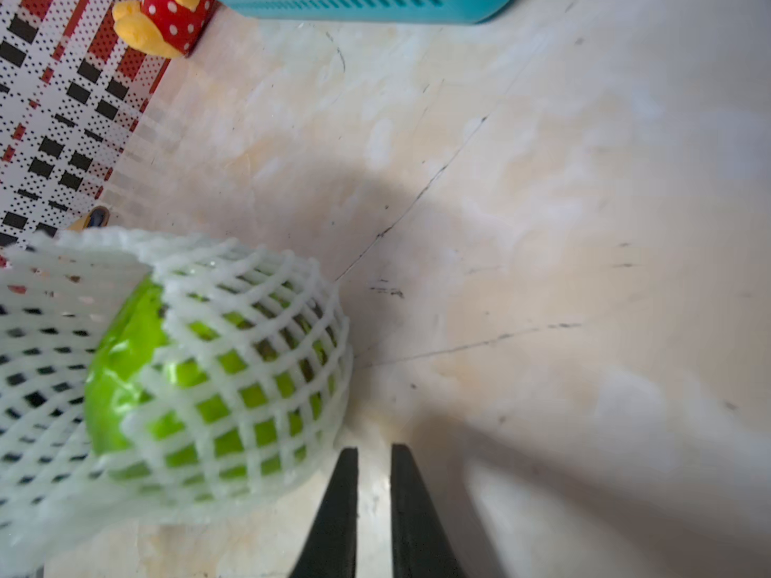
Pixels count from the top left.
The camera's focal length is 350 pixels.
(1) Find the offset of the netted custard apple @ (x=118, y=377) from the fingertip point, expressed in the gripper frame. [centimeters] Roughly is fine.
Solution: Left by 6cm / up by 3cm / forward by 0cm
